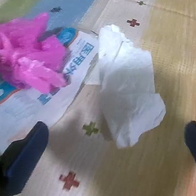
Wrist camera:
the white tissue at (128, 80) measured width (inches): 2.3
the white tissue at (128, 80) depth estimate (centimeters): 17.7
